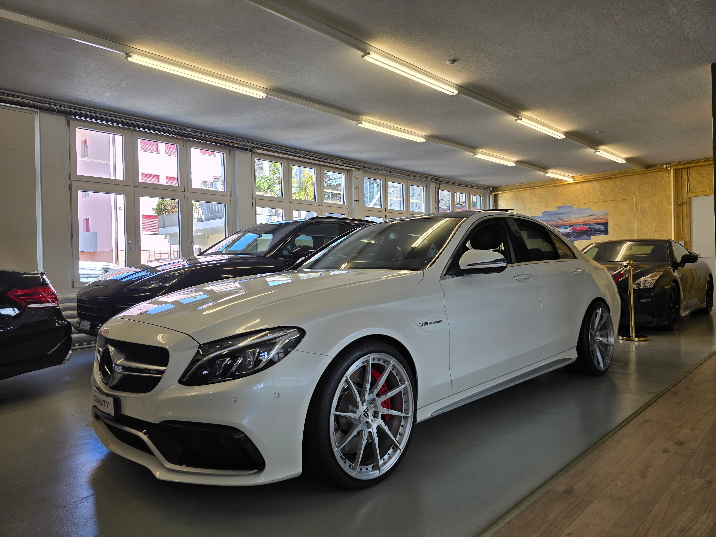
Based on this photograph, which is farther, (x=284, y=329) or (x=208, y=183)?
(x=208, y=183)

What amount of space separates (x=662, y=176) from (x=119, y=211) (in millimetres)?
14749

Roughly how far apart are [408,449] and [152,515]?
1.25 meters

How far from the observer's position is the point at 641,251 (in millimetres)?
6398

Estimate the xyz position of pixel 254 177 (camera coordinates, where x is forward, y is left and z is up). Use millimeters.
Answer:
(10023, 2313, 2026)

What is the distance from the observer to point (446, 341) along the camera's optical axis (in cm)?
226

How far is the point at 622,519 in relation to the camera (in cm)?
170

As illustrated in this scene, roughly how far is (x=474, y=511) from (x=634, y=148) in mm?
12209

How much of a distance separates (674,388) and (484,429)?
5.68 ft

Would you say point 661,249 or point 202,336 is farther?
point 661,249

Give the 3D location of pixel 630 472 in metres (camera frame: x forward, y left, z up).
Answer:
(2.05, -1.24, -0.93)

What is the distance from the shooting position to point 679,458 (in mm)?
2184

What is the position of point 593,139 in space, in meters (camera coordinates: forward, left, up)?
(10.46, -5.48, 2.99)

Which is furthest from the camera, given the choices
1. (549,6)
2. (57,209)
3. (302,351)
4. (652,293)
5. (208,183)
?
(208,183)

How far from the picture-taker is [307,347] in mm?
1734

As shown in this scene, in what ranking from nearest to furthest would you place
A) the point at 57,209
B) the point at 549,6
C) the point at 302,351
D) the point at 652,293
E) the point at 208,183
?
the point at 302,351 < the point at 549,6 < the point at 652,293 < the point at 57,209 < the point at 208,183

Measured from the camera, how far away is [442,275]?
7.82 feet

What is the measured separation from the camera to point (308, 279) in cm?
231

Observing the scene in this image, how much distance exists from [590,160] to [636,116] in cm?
423

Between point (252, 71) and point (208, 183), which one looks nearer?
point (252, 71)

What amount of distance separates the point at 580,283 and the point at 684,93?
6.10 metres

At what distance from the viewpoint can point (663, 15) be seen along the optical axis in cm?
490

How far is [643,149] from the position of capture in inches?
451
